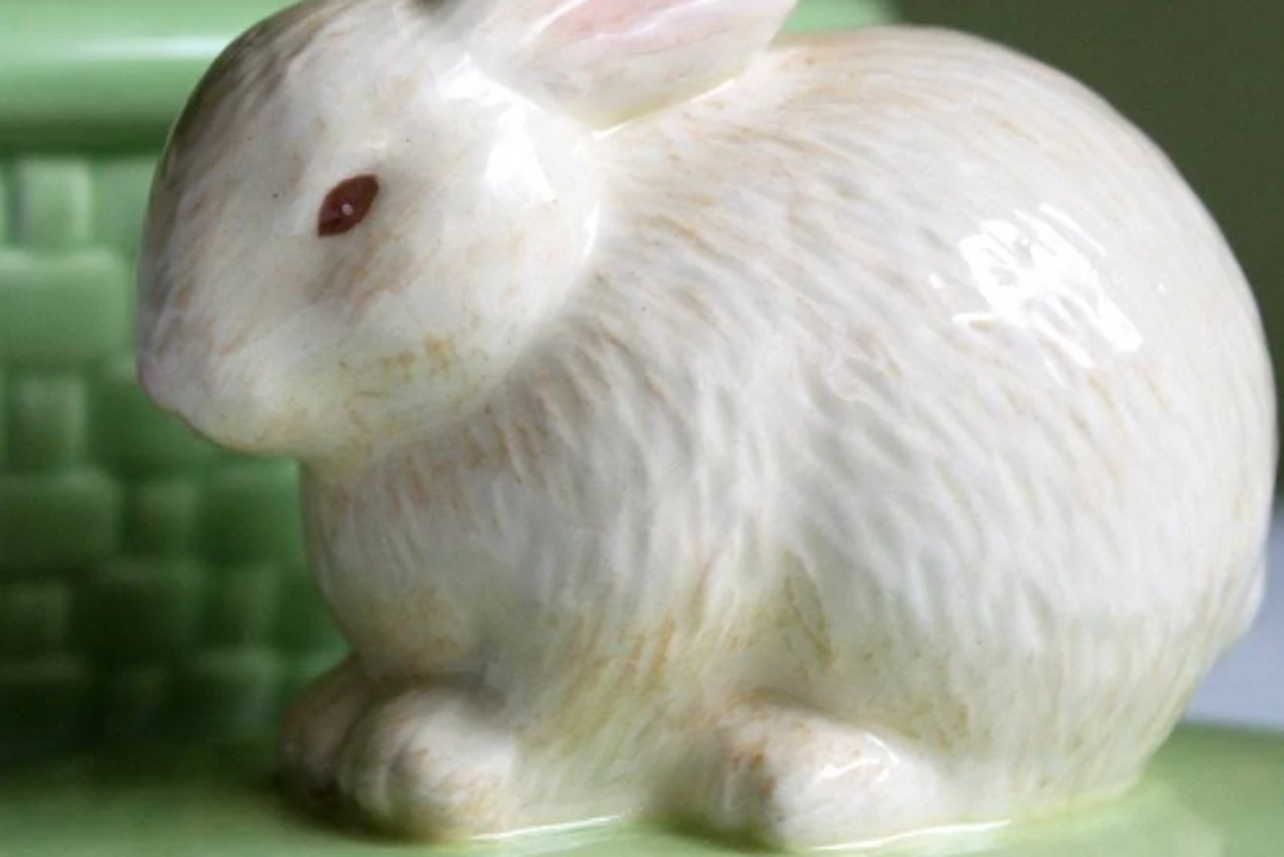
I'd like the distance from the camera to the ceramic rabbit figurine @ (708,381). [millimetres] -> The depth is 393 mm.
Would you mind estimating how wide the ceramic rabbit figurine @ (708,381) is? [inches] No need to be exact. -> Roughly 4 in.
